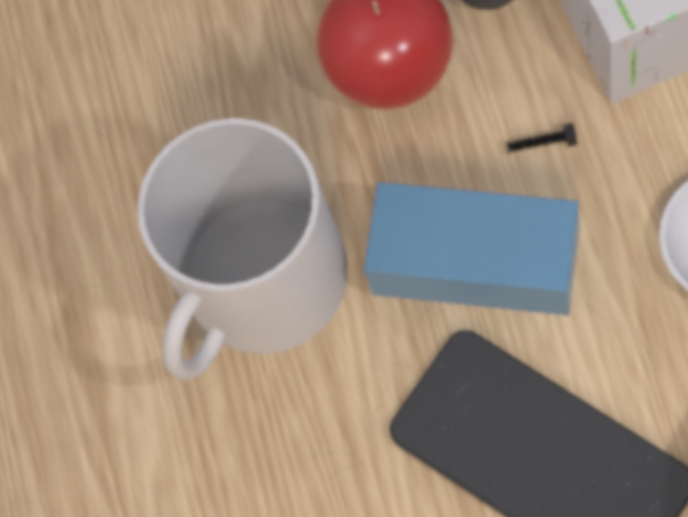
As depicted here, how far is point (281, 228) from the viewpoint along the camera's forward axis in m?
1.03

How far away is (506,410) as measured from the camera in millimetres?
978

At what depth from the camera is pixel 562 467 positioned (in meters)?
0.96

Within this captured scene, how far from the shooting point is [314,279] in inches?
37.70

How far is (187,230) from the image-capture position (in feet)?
3.33

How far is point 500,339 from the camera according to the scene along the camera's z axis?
3.283 feet

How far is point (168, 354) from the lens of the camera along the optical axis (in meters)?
0.94

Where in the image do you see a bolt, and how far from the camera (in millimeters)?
[546,140], 1026 millimeters
